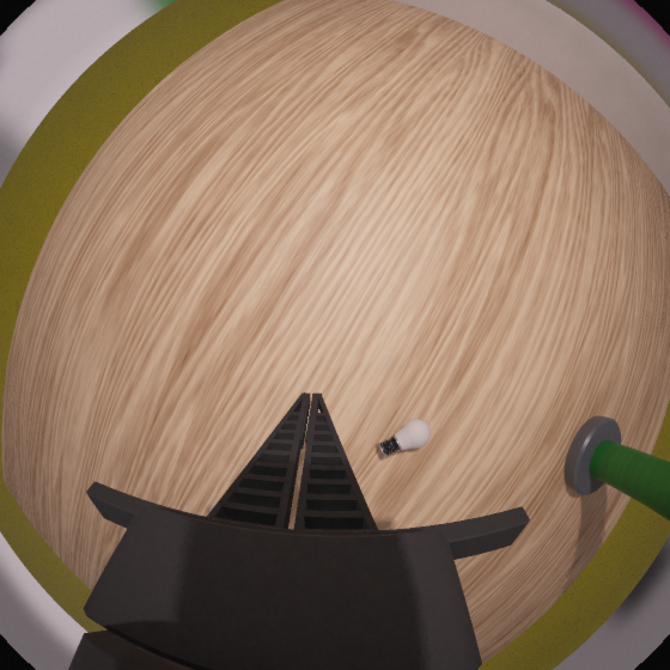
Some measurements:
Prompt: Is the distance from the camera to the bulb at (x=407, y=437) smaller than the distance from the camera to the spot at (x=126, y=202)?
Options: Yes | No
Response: Yes

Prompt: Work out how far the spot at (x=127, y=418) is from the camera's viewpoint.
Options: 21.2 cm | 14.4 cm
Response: 21.2 cm

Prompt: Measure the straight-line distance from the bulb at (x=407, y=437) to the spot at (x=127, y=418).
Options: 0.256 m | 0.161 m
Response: 0.256 m

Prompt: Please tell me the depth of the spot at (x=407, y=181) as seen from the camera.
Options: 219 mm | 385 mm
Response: 219 mm

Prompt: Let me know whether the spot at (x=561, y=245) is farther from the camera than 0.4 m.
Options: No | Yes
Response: No

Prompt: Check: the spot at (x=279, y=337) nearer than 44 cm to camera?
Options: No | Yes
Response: Yes

